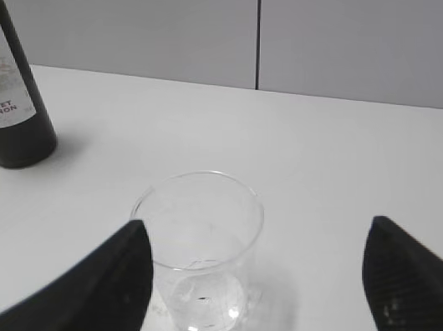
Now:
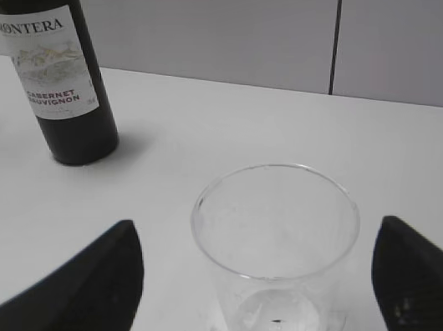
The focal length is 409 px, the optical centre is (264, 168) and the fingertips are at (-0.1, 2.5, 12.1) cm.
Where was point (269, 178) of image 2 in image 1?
[195, 183]
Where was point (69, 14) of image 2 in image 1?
[2, 33]
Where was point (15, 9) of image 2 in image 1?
out of view
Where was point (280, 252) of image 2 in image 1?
[209, 238]
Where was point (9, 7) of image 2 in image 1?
out of view
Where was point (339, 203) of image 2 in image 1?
[249, 204]
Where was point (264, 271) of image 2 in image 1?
[196, 254]
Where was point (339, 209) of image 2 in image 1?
[252, 208]
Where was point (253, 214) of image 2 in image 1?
[183, 211]
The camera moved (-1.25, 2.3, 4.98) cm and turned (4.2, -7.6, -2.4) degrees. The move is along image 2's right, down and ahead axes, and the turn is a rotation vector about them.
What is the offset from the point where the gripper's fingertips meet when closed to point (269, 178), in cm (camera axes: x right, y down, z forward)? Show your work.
Match in image 1: (195, 183)
Lens distortion: small
Without the rotation = (195, 183) rotated by (-4.2, 7.6, 2.4) degrees = (249, 211)
Shift in y = 211 - 178 = 33 px
Pixels from centre = 211 - 168 = 43 px
Depth = (focal length × move down - pixels from centre × move ahead) / shift = (409 × 2.3 - 43 × 4.98) / 33 = (940.7 - 214.14) / 33 = 726.56 / 33 = 22.0 cm
Right of the camera = (x - centre x) × depth / focal length = (269 - 264) × 22.0 / 409 = 0.3 cm
Down from the camera = (y - centre y) × depth / focal length = (178 - 168) × 22.0 / 409 = 0.5 cm
Offset = (right, down, depth) - fingertips = (0.3, 0.5, 22.0) - (-0.1, 2.5, 12.1) = (0.4, -2.0, 9.9) cm
Between the fingers? no
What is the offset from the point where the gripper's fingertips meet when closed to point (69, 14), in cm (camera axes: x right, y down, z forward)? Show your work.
Match in image 1: (2, 33)
Lens distortion: small
Without the rotation = (2, 33) rotated by (-4.2, 7.6, 2.4) degrees = (82, 65)
Shift in y = 65 - 14 = 51 px
Pixels from centre = 65 - 168 = -103 px
Depth = (focal length × move down - pixels from centre × move ahead) / shift = (409 × 2.3 - (-103) × 4.98) / 51 = (940.7 - (-512.94)) / 51 = 1453.64 / 51 = 28.5 cm
Right of the camera ≈ -13.3 cm
Down from the camera ≈ -10.6 cm
Offset = (right, down, depth) - fingertips = (-13.3, -10.6, 28.5) - (-0.1, 2.5, 12.1) = (-13.2, -13.1, 16.4) cm
Between the fingers? no
